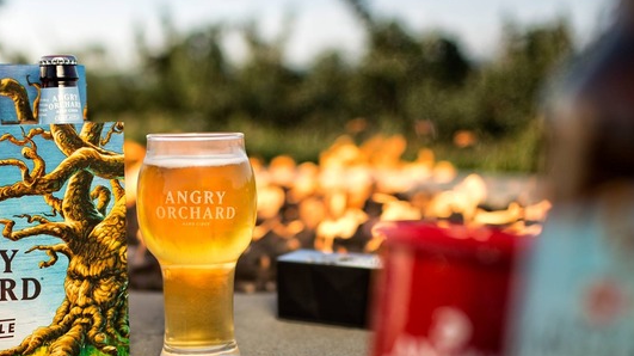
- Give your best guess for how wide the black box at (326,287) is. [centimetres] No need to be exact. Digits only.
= 8
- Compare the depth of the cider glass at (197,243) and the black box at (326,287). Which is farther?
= black box
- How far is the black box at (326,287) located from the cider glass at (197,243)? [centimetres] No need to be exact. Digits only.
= 22
